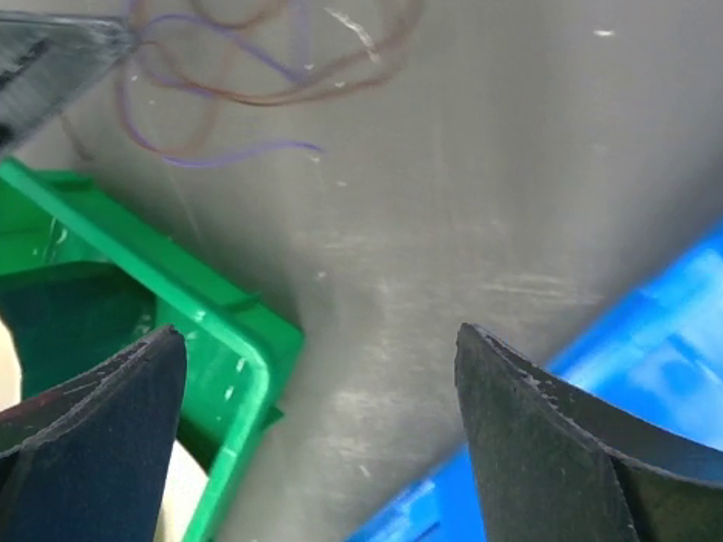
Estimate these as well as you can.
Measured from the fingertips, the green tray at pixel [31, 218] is 349 mm away.
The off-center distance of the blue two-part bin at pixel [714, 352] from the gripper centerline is 169 mm right.
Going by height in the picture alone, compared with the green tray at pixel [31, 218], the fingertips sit lower.
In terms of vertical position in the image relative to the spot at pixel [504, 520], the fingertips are further up.
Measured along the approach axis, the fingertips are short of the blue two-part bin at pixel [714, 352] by 53 mm.
